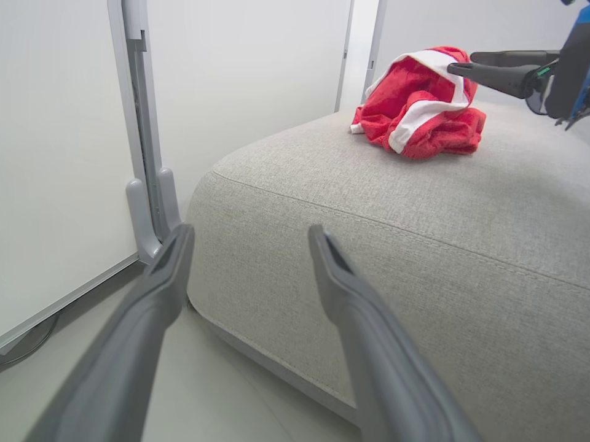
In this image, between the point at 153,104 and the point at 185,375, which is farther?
the point at 153,104

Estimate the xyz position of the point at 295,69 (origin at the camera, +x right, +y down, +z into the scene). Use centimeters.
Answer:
(0.4, -51.1, 99.9)

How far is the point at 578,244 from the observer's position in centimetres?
25.4

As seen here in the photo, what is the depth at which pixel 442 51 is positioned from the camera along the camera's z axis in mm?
357

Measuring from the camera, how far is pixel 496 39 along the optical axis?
3.449 ft

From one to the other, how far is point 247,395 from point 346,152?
0.40 metres

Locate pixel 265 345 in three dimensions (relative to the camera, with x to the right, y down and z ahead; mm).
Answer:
(-38, 163, 397)

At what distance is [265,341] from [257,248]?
13.6 centimetres

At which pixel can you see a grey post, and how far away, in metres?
(144, 154), 0.591 metres

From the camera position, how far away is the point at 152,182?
0.62m

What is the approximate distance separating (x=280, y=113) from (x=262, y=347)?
31.62 inches

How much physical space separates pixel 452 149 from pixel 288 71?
2.420 feet

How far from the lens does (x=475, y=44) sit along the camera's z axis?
1.08 metres

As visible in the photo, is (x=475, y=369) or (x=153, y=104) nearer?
(x=475, y=369)

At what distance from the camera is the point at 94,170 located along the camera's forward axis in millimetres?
482

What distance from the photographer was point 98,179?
49.3cm

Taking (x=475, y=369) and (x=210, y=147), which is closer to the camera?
(x=475, y=369)

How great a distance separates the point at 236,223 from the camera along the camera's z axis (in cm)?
35.3
